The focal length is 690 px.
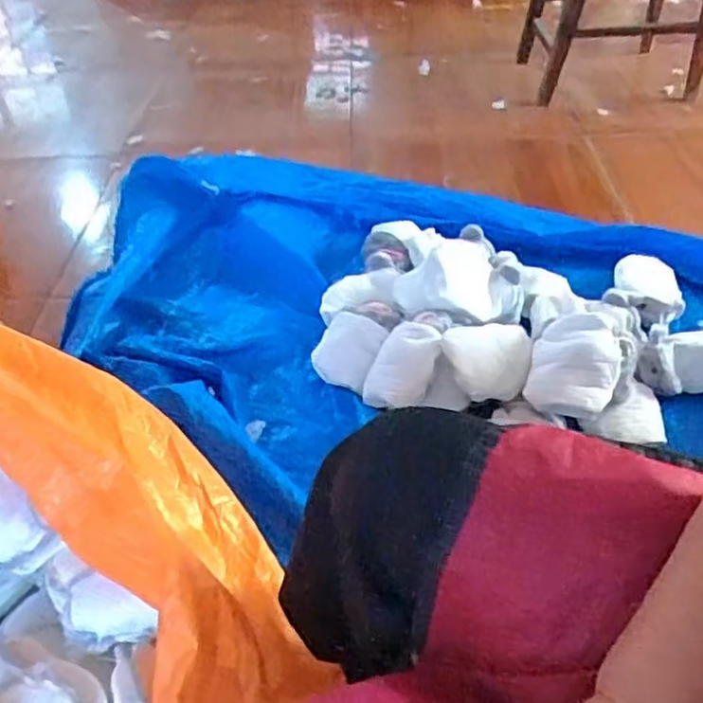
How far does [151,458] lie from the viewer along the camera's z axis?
2.347 feet

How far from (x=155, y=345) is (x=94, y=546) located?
0.598 meters

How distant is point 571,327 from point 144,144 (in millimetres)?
1115

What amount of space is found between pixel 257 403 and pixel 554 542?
0.763m

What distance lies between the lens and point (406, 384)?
39.54 inches

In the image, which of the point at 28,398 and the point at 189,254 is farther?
the point at 189,254

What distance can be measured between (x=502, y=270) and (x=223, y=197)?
1.873 ft

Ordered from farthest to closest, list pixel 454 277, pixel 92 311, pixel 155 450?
pixel 92 311, pixel 454 277, pixel 155 450

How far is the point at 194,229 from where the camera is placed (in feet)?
4.325

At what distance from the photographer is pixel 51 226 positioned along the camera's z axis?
1.588 meters

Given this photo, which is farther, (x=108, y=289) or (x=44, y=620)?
(x=108, y=289)

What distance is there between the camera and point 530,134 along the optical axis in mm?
1681

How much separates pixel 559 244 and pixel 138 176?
2.741 feet

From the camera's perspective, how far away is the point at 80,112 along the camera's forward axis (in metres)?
1.982

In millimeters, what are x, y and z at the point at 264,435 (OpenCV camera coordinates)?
(-133, 129, 1056)

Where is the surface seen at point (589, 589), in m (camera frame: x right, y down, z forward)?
(0.140, 0.140, 0.403)

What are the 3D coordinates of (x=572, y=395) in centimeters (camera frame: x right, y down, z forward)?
(30.8, 6.1, 95.7)

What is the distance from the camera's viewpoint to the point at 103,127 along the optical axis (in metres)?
2.011

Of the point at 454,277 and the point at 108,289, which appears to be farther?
the point at 108,289

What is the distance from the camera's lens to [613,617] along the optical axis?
0.398 metres

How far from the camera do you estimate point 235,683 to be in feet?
1.786

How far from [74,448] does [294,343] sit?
0.622 meters

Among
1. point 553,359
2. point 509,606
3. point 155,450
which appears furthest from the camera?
point 553,359
